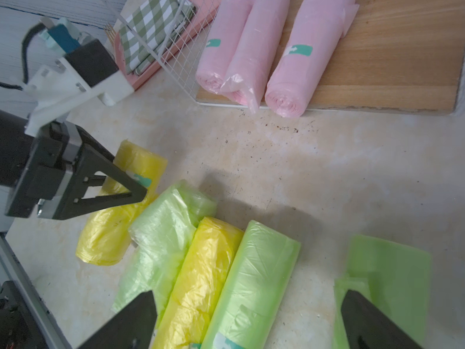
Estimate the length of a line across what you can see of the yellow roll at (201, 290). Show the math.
True size ≈ 4.3 cm
Endpoints: (176, 280), (219, 297)
Size in pixels = sqrt((219 - 176)^2 + (297 - 280)^2) = 46 px
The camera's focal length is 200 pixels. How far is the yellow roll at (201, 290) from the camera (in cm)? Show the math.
Distance from the camera = focal length * true size / size in pixels = 200 * 4.3 / 46 = 18.7 cm
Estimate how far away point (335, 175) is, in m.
0.194
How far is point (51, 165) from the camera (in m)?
0.154
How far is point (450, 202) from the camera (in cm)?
15.3
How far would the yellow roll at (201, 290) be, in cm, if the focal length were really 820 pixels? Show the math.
Distance from the camera = focal length * true size / size in pixels = 820 * 4.3 / 46 = 76.7 cm
